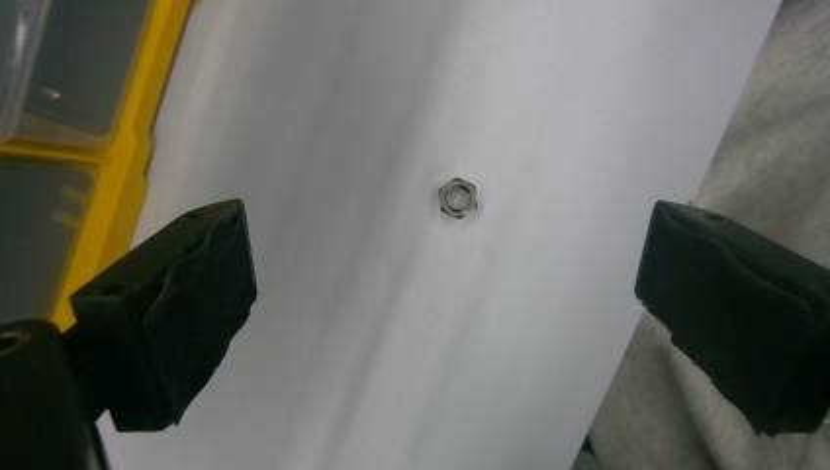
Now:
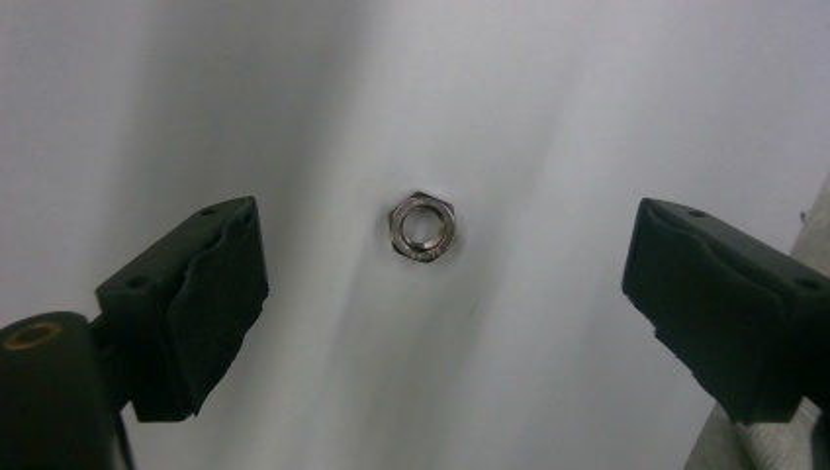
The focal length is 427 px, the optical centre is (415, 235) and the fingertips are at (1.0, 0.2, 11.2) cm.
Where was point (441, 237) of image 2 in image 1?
[468, 203]
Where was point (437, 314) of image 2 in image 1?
[464, 252]
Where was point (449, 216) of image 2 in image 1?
[472, 191]
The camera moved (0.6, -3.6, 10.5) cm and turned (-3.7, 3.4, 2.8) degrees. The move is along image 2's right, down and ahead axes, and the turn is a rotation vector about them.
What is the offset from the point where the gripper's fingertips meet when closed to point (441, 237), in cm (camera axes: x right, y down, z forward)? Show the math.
Same point in image 1: (468, 203)
Lens distortion: small
Without the rotation = (468, 203) rotated by (3.7, -3.4, -2.8) degrees = (440, 173)
Disparity in y = 173 − 237 = -64 px
Pixels from centre = 173 − 235 = -62 px
Depth = (focal length × move down − pixels from centre × move ahead) / disparity = (427 × (-3.6) − (-62) × 10.5) / (-64) = (-1537.2 − (-651)) / (-64) = -886.2 / (-64) = 13.8 cm
Right of the camera = (x − centre x) × depth / focal length = (441 − 415) × 13.8 / 427 = 0.8 cm
Down from the camera = (y − centre y) × depth / focal length = (237 − 235) × 13.8 / 427 = 0.1 cm
From the fingertips = (right, down, depth) − fingertips = (0.8, 0.1, 13.8) − (1.0, 0.2, 11.2) = (-0.2, -0.1, 2.6) cm
Would closing now pinch that exact spot? no
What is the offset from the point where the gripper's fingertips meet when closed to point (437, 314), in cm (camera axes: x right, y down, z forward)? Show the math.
Same point in image 1: (464, 252)
Lens distortion: small
Without the rotation = (464, 252) rotated by (3.7, -3.4, -2.8) degrees = (439, 223)
Disparity in y = 223 − 314 = -91 px
Pixels from centre = 223 − 235 = -12 px
Depth = (focal length × move down − pixels from centre × move ahead) / disparity = (427 × (-3.6) − (-12) × 10.5) / (-91) = (-1537.2 − (-126)) / (-91) = -1411.2 / (-91) = 15.5 cm
Right of the camera = (x − centre x) × depth / focal length = (437 − 415) × 15.5 / 427 = 0.8 cm
Down from the camera = (y − centre y) × depth / focal length = (314 − 235) × 15.5 / 427 = 2.9 cm
From the fingertips = (right, down, depth) − fingertips = (0.8, 2.9, 15.5) − (1.0, 0.2, 11.2) = (-0.2, 2.7, 4.3) cm
Would closing now pinch that exact spot? no
